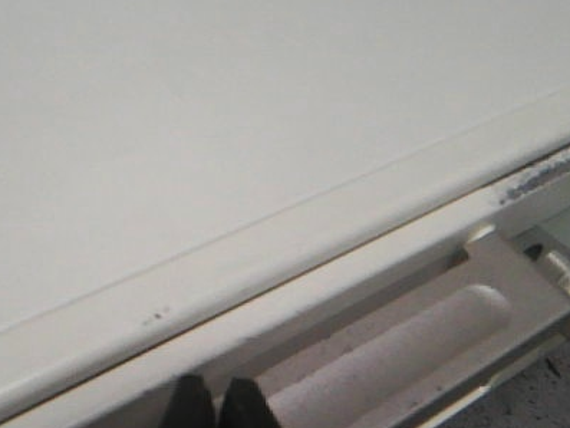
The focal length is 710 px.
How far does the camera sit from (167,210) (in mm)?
140

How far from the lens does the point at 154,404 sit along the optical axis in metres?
0.122

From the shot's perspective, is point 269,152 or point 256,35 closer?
point 269,152

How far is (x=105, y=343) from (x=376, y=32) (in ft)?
0.396

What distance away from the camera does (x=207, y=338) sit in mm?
126

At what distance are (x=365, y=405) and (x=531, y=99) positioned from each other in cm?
9.3

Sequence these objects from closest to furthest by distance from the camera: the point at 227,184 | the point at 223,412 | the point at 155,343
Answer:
the point at 223,412 → the point at 155,343 → the point at 227,184

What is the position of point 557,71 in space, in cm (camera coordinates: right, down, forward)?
(7.1, -3.7, 19.5)

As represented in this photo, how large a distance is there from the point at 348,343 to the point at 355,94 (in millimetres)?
65

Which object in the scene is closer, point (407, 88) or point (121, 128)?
point (121, 128)

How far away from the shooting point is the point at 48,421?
4.39 inches

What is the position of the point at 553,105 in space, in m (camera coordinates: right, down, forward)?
(0.066, -0.027, 0.184)

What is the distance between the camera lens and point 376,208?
14.9 centimetres

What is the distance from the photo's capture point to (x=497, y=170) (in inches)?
6.56

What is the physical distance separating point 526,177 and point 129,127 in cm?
9.2

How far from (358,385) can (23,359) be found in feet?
0.206

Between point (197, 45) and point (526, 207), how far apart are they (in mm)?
90

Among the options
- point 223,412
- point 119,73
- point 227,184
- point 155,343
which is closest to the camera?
point 223,412

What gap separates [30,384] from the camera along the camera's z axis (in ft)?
0.363

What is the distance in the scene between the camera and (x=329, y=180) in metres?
0.153

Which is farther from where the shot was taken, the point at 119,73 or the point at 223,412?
the point at 119,73

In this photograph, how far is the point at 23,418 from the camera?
11.1 centimetres

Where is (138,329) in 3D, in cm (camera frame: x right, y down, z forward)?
(-2.5, 2.0, 12.0)
